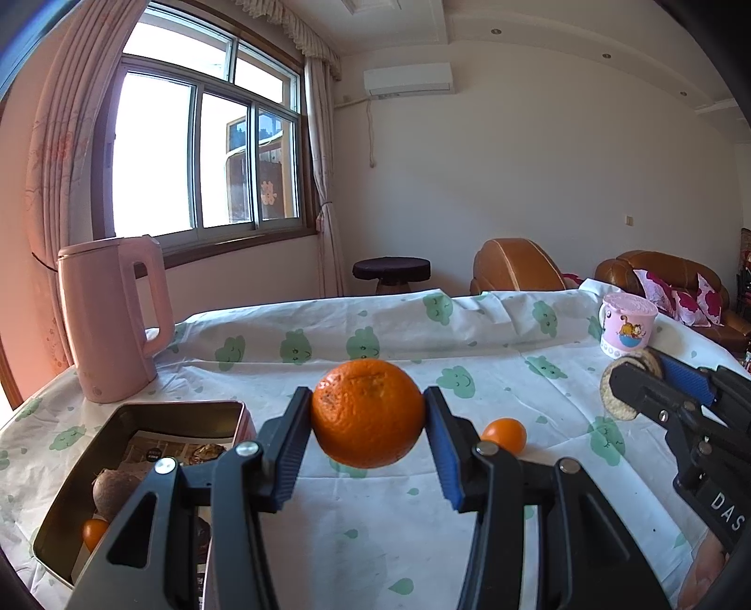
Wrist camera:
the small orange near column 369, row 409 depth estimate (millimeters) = 99
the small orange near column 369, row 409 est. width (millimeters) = 43
